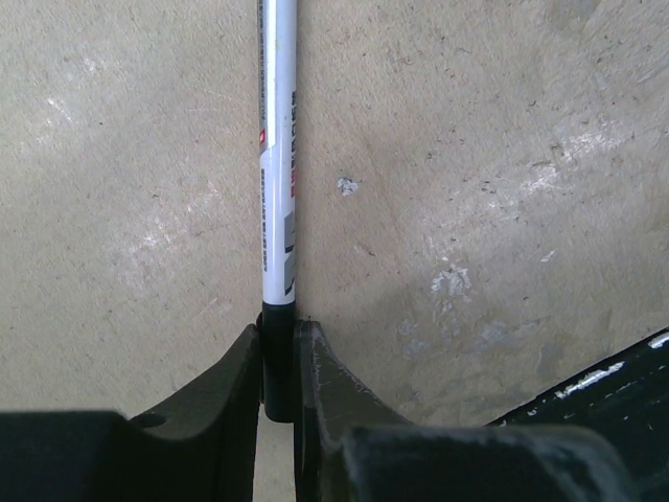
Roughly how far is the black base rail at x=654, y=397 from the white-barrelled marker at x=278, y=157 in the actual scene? 14.7 cm.
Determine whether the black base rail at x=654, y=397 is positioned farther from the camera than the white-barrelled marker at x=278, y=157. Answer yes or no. Yes.
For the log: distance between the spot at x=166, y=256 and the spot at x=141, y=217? 1.5 cm.
